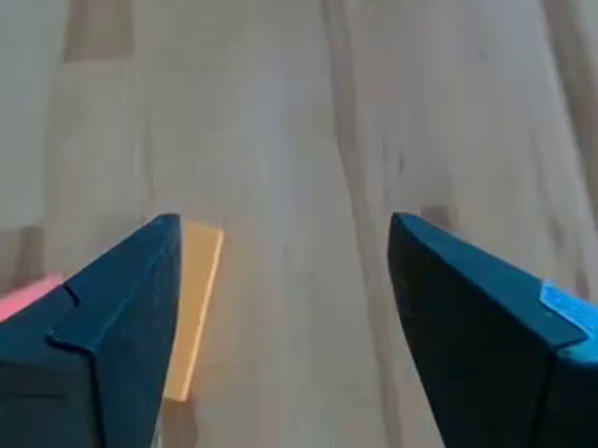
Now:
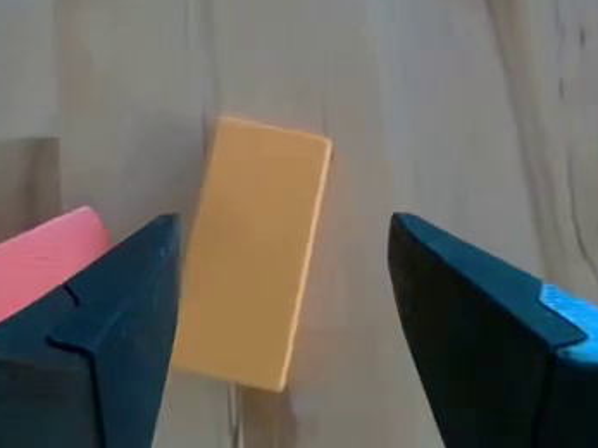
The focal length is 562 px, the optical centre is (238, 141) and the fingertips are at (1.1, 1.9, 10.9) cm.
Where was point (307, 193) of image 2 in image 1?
[205, 269]
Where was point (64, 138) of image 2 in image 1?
[46, 228]
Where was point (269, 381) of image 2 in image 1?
[176, 394]
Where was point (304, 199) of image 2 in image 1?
[202, 272]
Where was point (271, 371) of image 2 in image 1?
[178, 387]
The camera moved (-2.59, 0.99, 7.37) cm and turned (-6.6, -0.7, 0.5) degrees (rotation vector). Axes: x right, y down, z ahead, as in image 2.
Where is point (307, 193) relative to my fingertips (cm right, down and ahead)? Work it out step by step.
In image 1: (205, 269)
Lens distortion: small
Without the rotation = (205, 269) rotated by (6.6, 0.7, -0.5) degrees = (213, 203)
Disparity in x = 213 - 307 = -94 px
Pixels from centre = 213 - 238 = -25 px
Depth = (focal length * move right - pixels from centre * move ahead) / disparity = (562 * (-2.59) - (-25) * 7.37) / (-94) = (-1455.58 - (-184.25)) / (-94) = -1271.33 / (-94) = 13.5 cm
Right of the camera = (x - centre x) * depth / focal length = (307 - 238) * 13.5 / 562 = 1.7 cm
Down from the camera = (y - centre y) * depth / focal length = (193 - 141) * 13.5 / 562 = 1.2 cm
From the fingertips = (right, down, depth) - fingertips = (1.7, 1.2, 13.5) - (1.1, 1.9, 10.9) = (0.6, -0.7, 2.6) cm
Between the fingers? no
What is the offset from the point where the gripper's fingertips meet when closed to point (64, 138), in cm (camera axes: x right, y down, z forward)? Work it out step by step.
In image 1: (46, 228)
Lens distortion: small
Without the rotation = (46, 228) rotated by (6.6, 0.7, -0.5) degrees = (56, 164)
Disparity in y = 164 - 138 = 26 px
Pixels from centre = 164 - 141 = 23 px
Depth = (focal length * move down - pixels from centre * move ahead) / disparity = (562 * 0.99 - 23 * 7.37) / 26 = (556.38 - 169.51) / 26 = 386.87 / 26 = 14.9 cm
Right of the camera = (x - centre x) * depth / focal length = (64 - 238) * 14.9 / 562 = -4.6 cm
Down from the camera = (y - centre y) * depth / focal length = (138 - 141) * 14.9 / 562 = -0.1 cm
From the fingertips = (right, down, depth) - fingertips = (-4.6, -0.1, 14.9) - (1.1, 1.9, 10.9) = (-5.7, -2.0, 4.0) cm
Between the fingers? no
